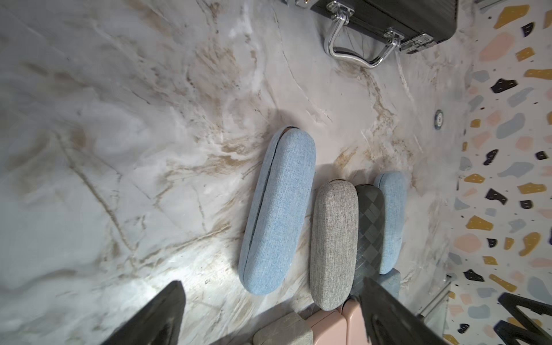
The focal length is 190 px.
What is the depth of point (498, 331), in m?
0.516
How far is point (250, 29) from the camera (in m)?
0.180
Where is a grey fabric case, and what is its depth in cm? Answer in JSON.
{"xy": [336, 204], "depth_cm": 22.4}
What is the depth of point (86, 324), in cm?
14.2
